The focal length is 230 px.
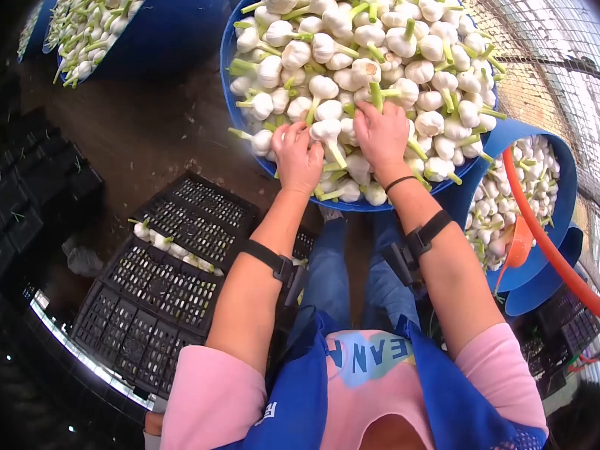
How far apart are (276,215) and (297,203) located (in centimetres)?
4.0

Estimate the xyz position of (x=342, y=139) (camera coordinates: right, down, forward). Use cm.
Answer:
(7.5, -15.3, 38.8)

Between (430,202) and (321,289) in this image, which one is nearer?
(430,202)

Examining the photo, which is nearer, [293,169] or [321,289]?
[293,169]

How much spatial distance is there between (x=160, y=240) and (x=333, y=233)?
2.120 ft

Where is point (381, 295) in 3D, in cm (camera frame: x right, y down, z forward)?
(23.3, 20.3, 60.8)

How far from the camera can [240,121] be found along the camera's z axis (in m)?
0.440

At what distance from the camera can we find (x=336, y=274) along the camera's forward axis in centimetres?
67.7

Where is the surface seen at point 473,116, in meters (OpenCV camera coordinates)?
(0.310, -0.198, 0.292)

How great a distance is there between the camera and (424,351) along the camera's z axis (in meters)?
0.193

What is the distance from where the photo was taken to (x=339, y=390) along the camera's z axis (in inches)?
7.46

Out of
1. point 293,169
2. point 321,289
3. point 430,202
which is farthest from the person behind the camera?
point 321,289

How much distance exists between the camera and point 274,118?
0.423 meters

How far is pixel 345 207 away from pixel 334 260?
272 mm

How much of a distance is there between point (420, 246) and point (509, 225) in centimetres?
58.3

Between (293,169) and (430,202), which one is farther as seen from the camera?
(293,169)

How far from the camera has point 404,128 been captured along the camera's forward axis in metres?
0.329

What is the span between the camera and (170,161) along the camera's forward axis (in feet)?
3.475

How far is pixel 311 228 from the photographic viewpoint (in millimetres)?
1178

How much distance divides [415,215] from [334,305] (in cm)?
38.2

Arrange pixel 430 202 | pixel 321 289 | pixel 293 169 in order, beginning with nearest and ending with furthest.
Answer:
pixel 430 202 < pixel 293 169 < pixel 321 289

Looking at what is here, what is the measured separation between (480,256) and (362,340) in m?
0.625

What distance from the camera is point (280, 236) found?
32.5 centimetres
